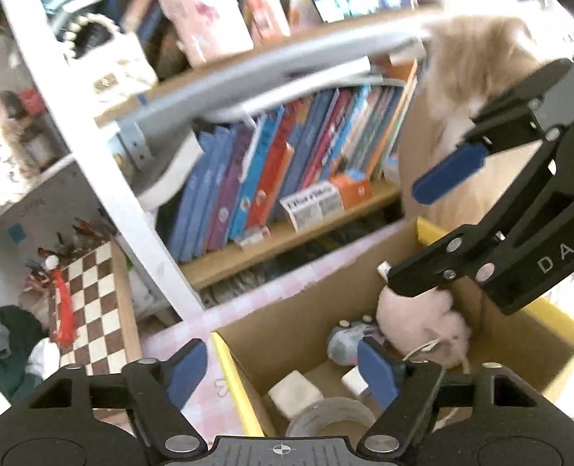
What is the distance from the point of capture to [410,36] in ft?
1.962

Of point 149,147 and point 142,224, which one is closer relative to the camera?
point 142,224

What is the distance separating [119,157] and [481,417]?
1.987 feet

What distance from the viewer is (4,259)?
57.3 cm

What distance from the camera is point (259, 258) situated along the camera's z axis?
527 mm

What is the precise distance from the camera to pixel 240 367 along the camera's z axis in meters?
0.308

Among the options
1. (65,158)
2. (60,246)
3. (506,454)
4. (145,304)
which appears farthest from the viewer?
(60,246)

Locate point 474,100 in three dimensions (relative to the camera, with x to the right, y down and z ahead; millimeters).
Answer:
(164, -120, 251)

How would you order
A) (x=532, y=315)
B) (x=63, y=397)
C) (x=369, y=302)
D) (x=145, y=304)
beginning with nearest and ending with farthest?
1. (x=63, y=397)
2. (x=532, y=315)
3. (x=369, y=302)
4. (x=145, y=304)

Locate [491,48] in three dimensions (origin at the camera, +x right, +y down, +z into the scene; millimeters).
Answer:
(163, -152, 207)

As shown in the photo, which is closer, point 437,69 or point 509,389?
point 509,389

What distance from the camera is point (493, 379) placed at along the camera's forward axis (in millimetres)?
75

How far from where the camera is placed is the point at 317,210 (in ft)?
1.742

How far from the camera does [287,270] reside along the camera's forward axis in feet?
1.992

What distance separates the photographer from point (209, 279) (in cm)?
52.1

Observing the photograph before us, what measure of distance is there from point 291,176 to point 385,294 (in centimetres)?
29.6

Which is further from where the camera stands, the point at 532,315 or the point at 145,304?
the point at 145,304

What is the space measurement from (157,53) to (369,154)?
0.385m

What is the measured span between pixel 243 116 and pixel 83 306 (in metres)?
0.348

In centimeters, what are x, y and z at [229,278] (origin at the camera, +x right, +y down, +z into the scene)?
(-10.0, 7.9, 57.8)

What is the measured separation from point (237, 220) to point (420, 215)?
0.989 feet

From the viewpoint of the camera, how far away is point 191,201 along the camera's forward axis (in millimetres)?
531

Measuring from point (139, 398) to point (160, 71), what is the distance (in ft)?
1.513
